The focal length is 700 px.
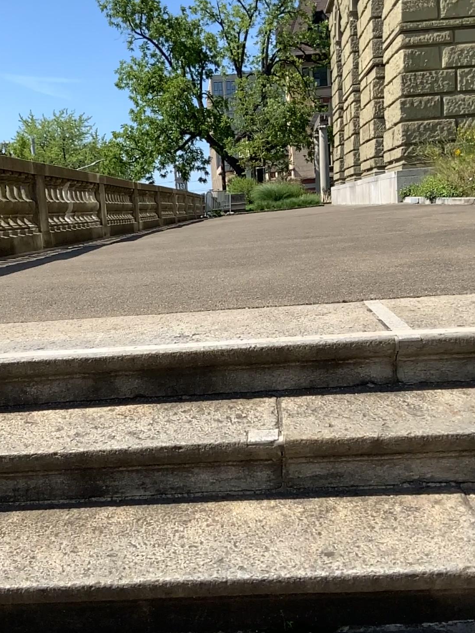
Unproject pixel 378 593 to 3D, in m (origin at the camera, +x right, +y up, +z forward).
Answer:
(0.26, -0.51, 1.31)

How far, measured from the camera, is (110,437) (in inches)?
65.5

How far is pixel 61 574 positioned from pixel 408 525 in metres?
0.70

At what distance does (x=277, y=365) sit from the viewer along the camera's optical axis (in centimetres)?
190

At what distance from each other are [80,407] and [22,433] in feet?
0.63

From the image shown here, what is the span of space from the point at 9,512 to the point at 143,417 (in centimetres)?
38

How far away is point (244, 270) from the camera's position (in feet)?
10.5

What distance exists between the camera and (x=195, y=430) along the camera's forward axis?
166cm

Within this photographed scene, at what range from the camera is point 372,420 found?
166 centimetres

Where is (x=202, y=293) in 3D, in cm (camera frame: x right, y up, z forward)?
(-14, 9, 270)

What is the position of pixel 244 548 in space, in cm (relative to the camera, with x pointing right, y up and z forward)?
(1, -45, 138)

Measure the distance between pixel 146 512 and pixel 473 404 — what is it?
2.68ft

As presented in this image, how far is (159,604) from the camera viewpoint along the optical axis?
4.51ft

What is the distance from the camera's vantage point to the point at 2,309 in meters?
2.71

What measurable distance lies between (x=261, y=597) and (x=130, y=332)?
36.2 inches

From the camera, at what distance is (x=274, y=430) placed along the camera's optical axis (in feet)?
5.34

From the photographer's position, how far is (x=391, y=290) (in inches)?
99.2
